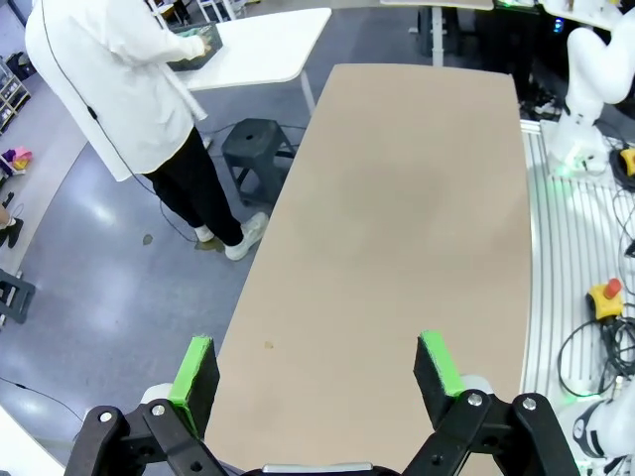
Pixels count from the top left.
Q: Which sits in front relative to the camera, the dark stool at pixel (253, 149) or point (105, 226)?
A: The dark stool at pixel (253, 149).
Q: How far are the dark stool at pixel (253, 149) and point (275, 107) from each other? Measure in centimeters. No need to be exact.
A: 95 cm.
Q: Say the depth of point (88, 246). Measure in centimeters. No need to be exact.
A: 226 cm.
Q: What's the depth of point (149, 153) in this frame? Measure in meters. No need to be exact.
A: 1.14 m.
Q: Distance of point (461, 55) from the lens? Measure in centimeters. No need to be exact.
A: 230 cm.
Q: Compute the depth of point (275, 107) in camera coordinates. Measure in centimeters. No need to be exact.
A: 247 cm.
